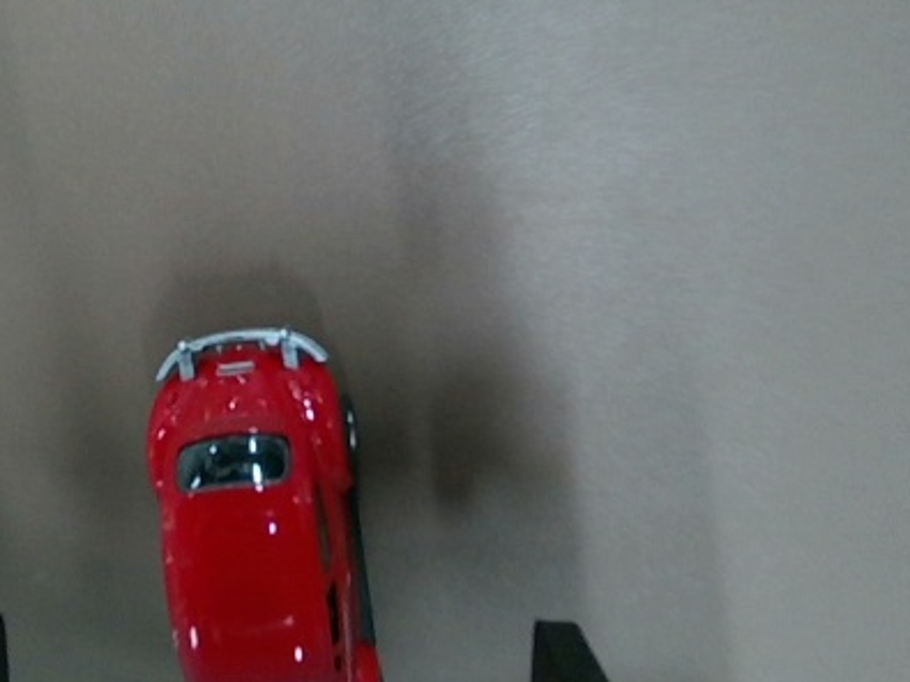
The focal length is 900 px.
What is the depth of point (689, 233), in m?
0.202
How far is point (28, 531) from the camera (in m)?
0.223
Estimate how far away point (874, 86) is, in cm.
19.5
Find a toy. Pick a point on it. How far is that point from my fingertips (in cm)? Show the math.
Where the fingertips would meet: at (278, 644), depth: about 16.4 cm
Toy: at (252, 432), depth: about 18.5 cm
Ahead = object depth - fingertip depth = 18.5 - 16.4 = 2.1 cm
Right of the fingertips: about -0.7 cm
Down from the fingertips: about -3.6 cm
Distance = sqrt(ahead^2 + right^2 + down^2) = sqrt(2.1^2 + (-0.7)^2 + (-3.6)^2) = 4.2 cm
